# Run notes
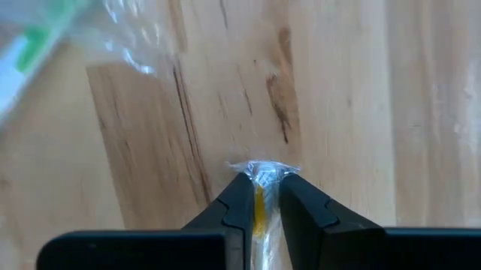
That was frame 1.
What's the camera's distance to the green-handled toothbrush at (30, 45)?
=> 94 mm.
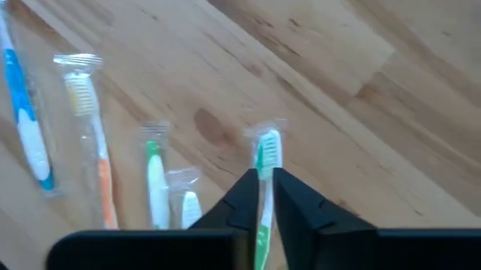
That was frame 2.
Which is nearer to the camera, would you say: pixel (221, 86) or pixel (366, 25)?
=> Pixel (366, 25).
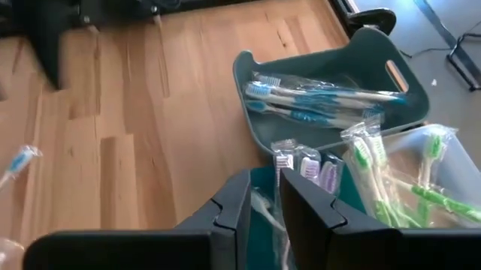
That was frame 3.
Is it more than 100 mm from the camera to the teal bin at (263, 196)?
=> Yes.
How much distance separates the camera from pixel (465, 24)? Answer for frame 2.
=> 128 mm.
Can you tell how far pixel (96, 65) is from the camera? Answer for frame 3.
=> 377 mm.
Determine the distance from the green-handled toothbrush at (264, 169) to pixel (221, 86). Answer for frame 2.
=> 62 mm.
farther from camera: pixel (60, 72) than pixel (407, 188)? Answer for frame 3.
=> No.
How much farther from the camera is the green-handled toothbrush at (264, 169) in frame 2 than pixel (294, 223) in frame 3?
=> 76 mm.
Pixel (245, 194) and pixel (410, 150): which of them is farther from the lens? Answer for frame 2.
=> Pixel (410, 150).
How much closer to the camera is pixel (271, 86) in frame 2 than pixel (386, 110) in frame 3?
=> 140 mm.
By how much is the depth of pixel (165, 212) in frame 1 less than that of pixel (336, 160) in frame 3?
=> 124 mm.
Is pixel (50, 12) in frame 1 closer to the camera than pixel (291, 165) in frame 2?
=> Yes.
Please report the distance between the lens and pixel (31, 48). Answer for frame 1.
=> 94 mm.
